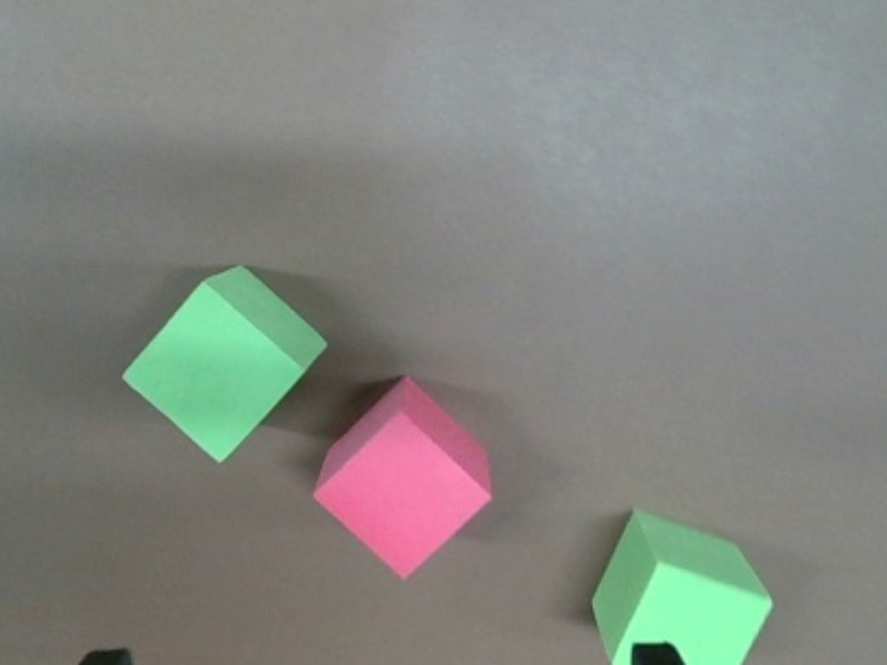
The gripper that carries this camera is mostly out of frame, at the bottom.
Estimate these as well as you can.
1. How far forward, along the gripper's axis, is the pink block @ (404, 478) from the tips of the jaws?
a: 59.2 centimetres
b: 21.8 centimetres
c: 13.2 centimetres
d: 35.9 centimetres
b
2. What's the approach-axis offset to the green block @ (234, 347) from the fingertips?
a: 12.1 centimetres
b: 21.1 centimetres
b
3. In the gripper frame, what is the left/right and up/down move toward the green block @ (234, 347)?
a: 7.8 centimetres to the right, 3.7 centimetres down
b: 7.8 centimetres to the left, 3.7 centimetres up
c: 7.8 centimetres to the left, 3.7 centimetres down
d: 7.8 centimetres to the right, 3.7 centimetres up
b
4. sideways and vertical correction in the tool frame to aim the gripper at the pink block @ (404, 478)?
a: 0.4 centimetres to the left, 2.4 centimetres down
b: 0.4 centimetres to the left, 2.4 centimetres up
a
